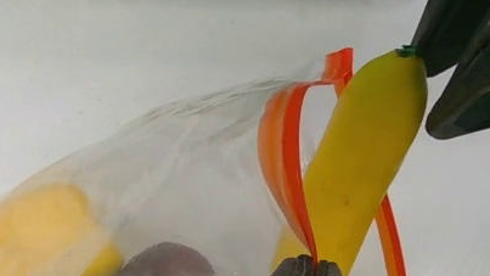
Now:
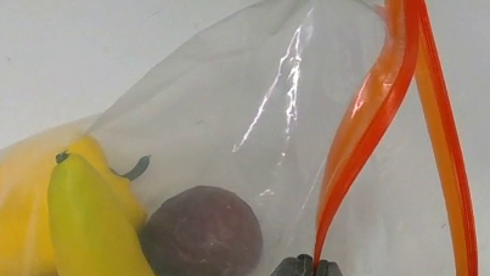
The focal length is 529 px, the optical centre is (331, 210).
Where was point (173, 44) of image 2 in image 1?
[93, 141]
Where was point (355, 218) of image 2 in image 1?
out of view
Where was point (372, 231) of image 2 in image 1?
out of view
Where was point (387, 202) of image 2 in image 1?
out of view
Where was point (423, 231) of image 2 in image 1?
out of view
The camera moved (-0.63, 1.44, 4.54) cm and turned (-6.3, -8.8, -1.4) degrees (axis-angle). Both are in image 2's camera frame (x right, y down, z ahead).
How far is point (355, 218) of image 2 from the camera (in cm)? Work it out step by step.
In image 1: out of view, so can't triangulate
Depth by eye ≈ 33.1 cm
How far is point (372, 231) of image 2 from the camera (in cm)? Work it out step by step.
In image 1: out of view, so can't triangulate
Depth by eye ≈ 33.0 cm
